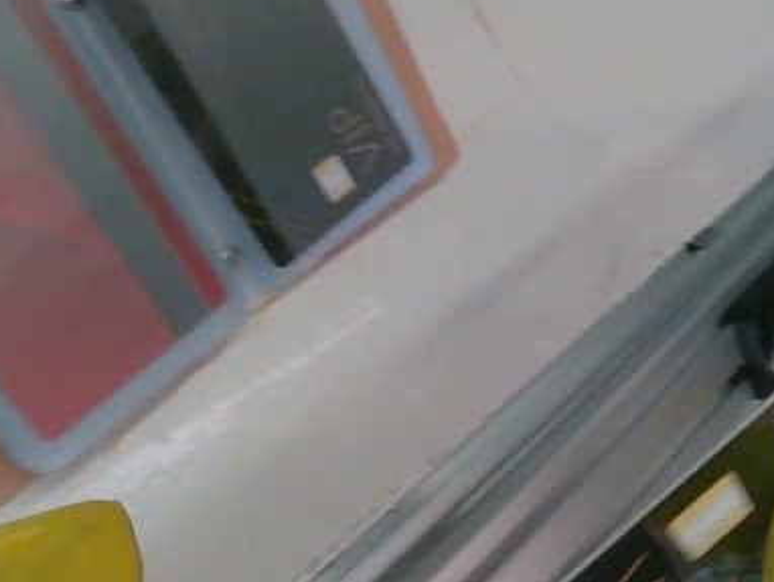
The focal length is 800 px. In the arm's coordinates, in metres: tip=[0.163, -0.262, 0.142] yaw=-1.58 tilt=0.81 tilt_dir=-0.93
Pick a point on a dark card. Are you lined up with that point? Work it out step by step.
Dark card: at (219, 9)
Where the gripper would land if it went straight down: (132, 402)
Error right in the image: about 0.022 m
Error up in the image: about 0.093 m
Image right, in the arm's axes = (cos(yaw), sin(yaw)) = (cos(-1.58), sin(-1.58)) = (-0.009, -1.000)
Image up, in the arm's axes = (-sin(yaw), cos(yaw)) = (1.000, -0.009)
Move = error right * image right + error up * image up = 0.022 * (-0.009, -1.000) + 0.093 * (1.000, -0.009) = (0.093, -0.023) m
New position = tip + move = (0.163, -0.262) + (0.093, -0.023) = (0.256, -0.285) m
Length of the move = sqrt(0.093^2 + (-0.023)^2) = 0.096 m
Lined up (within 0.02 m)? 0.096 >= 0.02, so no
